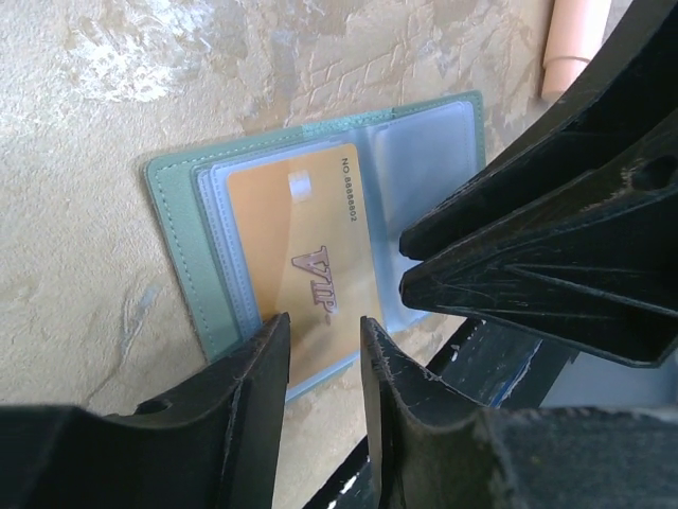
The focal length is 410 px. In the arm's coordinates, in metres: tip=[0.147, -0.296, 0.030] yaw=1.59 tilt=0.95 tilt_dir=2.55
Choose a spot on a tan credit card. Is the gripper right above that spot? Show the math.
Tan credit card: at (298, 206)
Spot straight below the gripper: (299, 317)
Offset right in the image ≈ -0.001 m
Offset up in the image ≈ 0.043 m
Image right, in the arm's axes = (cos(yaw), sin(yaw)) = (cos(1.59), sin(1.59)) = (-0.019, 1.000)
Image up, in the arm's axes = (-sin(yaw), cos(yaw)) = (-1.000, -0.019)
Move = offset right · image right + offset up · image up = -0.001 · (-0.019, 1.000) + 0.043 · (-1.000, -0.019) = (-0.043, -0.002) m
New position = tip + move = (0.147, -0.296) + (-0.043, -0.002) = (0.104, -0.298) m
Length of the move = √((-0.043)² + (-0.002)²) = 0.043 m
Lined up (within 0.02 m)? 0.043 ≥ 0.02, so no
